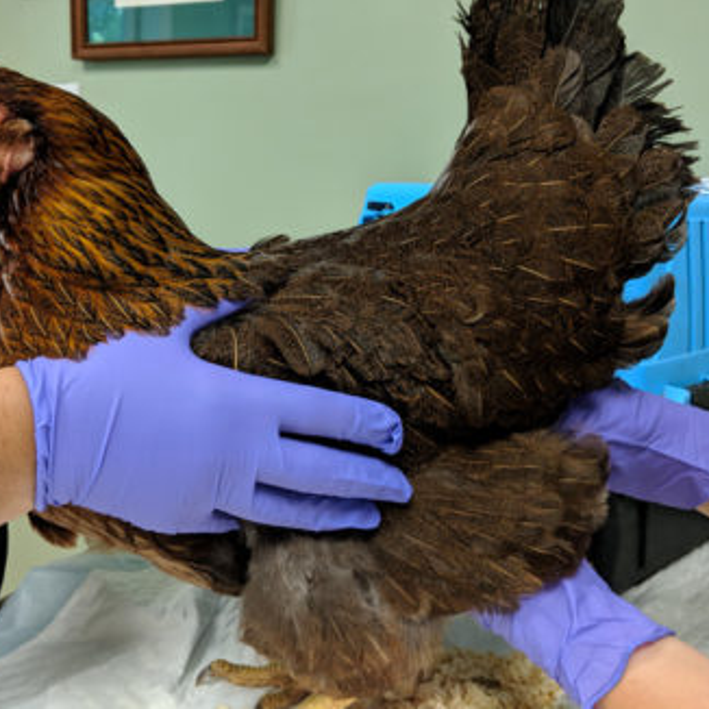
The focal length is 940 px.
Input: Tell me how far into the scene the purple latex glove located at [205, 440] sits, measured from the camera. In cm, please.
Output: The depth is 57.6 centimetres.
